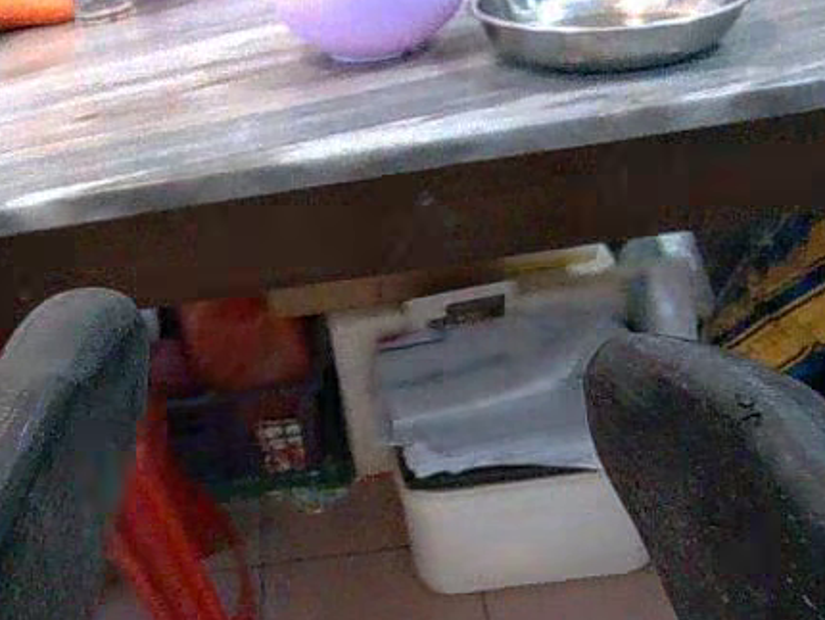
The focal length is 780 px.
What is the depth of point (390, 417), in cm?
89.5
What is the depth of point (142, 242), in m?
0.428
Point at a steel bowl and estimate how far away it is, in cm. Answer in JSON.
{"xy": [547, 10], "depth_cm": 49.4}
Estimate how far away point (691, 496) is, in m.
0.082
